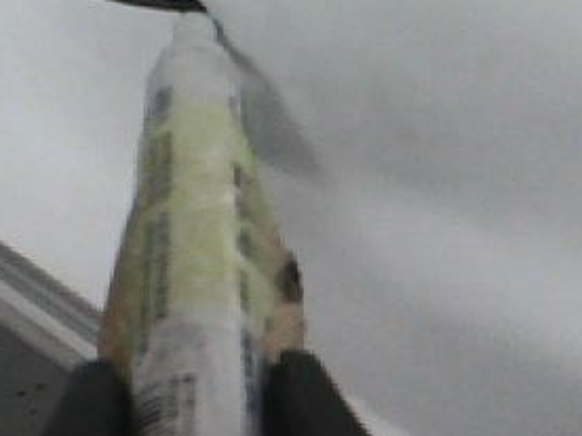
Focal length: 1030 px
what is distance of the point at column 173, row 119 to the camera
5.7in

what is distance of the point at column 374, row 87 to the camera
6.7in

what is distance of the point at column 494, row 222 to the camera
6.8in

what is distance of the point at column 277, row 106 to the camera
7.2in

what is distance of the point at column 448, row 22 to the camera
6.3in

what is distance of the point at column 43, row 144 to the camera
8.4in

